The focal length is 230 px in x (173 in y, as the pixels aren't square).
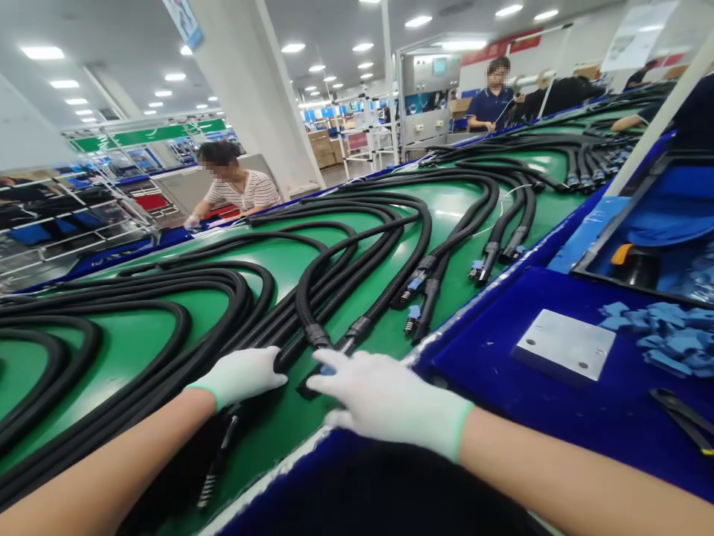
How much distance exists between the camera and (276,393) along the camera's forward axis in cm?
41.0

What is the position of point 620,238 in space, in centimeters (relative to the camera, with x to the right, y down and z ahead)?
(68.5, -10.1, 61.9)

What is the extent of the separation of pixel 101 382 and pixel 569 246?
1.299 meters

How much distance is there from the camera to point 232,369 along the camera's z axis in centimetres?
34.4

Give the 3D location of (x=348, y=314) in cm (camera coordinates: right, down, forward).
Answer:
(-2.1, 14.8, 55.8)

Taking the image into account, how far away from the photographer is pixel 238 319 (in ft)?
1.894

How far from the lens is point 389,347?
47.3 cm

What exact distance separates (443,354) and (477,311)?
14.4 cm

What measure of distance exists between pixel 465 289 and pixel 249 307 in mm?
573

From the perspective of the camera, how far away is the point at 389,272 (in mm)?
732

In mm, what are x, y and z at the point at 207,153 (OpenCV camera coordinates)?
(-837, -852, 1290)

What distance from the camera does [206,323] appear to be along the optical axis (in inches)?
24.52

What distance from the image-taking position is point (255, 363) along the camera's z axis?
36.7 centimetres

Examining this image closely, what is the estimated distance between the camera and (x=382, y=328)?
516 mm

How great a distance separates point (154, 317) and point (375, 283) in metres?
0.695

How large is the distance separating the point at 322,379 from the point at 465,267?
1.790 ft

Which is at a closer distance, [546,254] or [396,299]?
[396,299]

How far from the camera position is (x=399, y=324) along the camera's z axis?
0.513 metres

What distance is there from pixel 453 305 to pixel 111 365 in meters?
0.864
